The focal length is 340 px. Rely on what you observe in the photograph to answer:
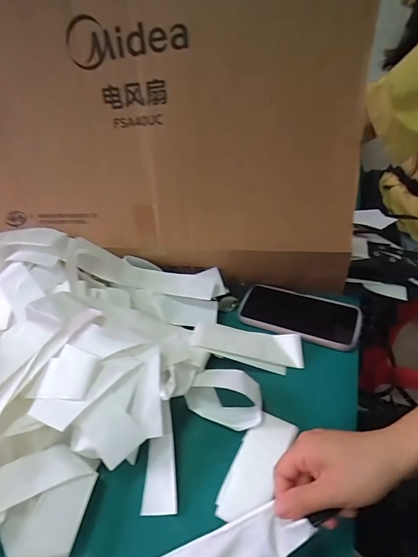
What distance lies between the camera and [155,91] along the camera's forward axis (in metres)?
0.445

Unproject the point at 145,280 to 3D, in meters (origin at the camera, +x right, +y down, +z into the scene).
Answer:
(-0.099, 0.003, 0.528)

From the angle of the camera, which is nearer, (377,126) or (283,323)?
(283,323)

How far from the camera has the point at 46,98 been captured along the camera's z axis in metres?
0.482

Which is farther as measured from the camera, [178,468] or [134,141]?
[134,141]

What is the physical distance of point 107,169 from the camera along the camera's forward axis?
1.690 feet

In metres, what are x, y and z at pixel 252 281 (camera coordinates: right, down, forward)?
(0.073, 0.005, 0.561)

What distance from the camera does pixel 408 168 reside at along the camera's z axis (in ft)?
2.563

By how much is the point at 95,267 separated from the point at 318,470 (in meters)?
0.406

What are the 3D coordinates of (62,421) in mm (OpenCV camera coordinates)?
(-154, 151, 352)

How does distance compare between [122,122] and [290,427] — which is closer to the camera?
[290,427]

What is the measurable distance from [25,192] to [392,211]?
33.01 inches

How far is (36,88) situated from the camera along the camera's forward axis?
1.572 ft

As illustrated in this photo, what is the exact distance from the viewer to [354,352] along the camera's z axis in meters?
0.451

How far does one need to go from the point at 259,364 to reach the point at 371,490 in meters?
0.201

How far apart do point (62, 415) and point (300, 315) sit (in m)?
0.339

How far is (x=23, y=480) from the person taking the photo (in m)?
0.345

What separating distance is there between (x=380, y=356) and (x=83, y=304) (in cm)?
96.0

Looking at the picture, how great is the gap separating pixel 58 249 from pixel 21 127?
0.186 metres

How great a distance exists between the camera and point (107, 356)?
39.5 cm

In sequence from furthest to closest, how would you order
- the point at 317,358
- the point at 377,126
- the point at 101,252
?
the point at 377,126, the point at 101,252, the point at 317,358

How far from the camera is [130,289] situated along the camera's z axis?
0.518 meters

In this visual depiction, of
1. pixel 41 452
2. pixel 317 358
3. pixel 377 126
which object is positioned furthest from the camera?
pixel 377 126
